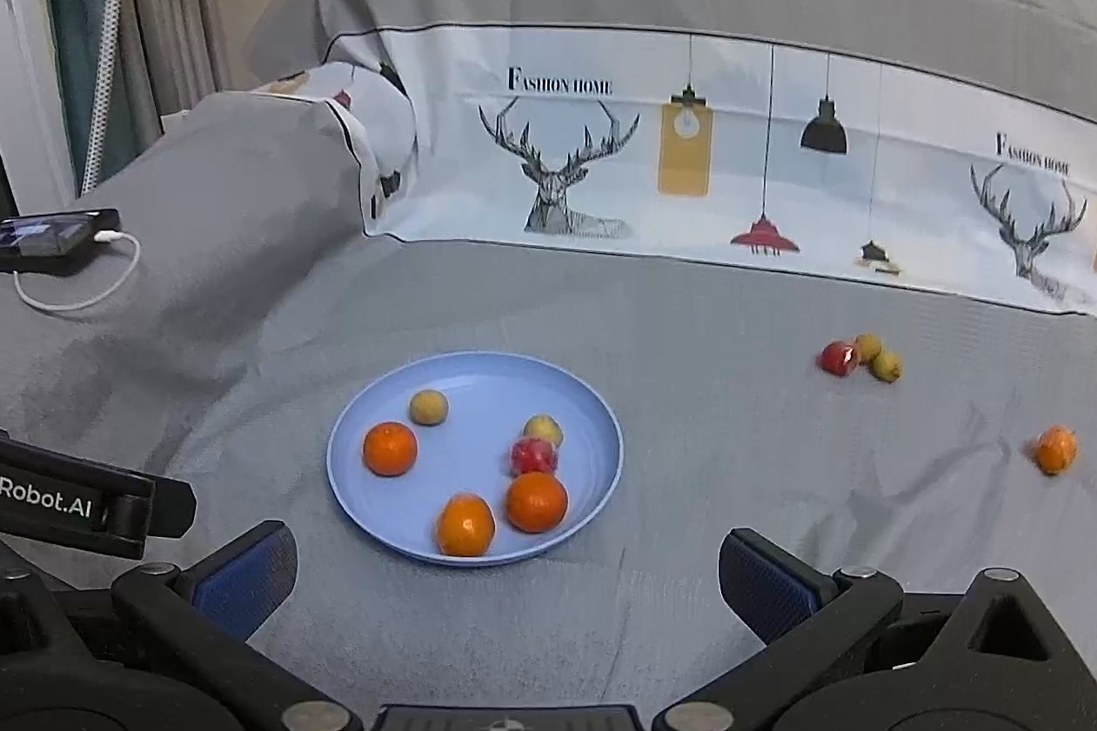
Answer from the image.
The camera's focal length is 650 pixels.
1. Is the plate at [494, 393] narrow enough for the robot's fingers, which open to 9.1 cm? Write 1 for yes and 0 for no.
0
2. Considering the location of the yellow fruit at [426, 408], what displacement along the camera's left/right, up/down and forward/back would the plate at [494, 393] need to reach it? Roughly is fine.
5 cm left, 1 cm down and 3 cm back
